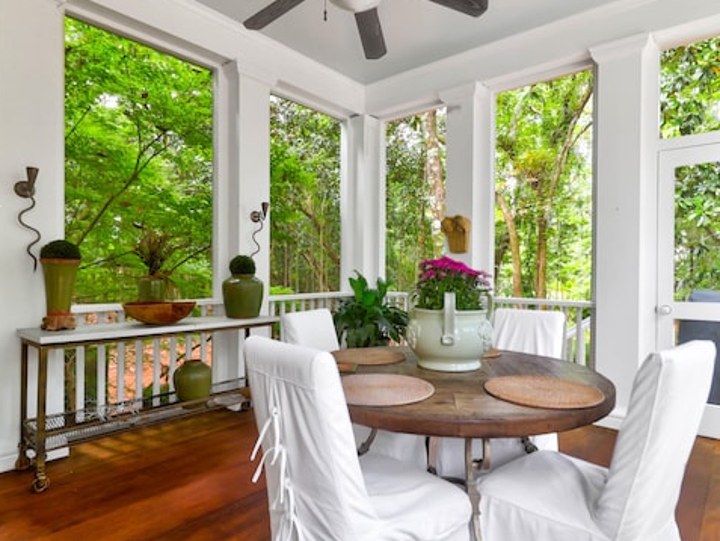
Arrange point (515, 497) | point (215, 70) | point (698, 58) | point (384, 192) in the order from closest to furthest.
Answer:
point (515, 497), point (698, 58), point (215, 70), point (384, 192)

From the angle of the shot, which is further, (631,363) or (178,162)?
(178,162)

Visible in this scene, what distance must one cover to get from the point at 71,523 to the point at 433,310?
1.81 metres

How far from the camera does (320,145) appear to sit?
4.77 m

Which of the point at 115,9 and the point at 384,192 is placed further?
the point at 384,192

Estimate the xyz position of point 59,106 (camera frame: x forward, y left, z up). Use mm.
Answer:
(2906, 1745, 960)

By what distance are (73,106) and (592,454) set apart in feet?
13.1

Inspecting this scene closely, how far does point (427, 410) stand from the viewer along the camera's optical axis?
1278mm

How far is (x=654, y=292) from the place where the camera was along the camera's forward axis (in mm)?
3047

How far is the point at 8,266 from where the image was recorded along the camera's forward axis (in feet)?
8.85

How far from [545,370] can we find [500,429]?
0.63 metres

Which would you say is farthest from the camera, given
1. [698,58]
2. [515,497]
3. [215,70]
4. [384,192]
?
[384,192]

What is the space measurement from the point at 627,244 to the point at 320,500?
2.82 meters

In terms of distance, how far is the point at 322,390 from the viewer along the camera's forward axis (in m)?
1.09

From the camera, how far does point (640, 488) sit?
110 cm

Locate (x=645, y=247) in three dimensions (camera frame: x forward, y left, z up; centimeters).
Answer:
(305, -199, 16)

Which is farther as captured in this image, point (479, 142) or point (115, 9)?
point (479, 142)

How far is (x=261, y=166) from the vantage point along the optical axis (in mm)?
3887

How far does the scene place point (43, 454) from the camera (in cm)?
245

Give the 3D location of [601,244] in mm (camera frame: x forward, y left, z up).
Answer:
(3189, -1748, 191)

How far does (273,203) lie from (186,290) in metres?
1.08

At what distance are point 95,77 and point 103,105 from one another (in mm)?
177

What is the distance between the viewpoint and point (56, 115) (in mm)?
2890
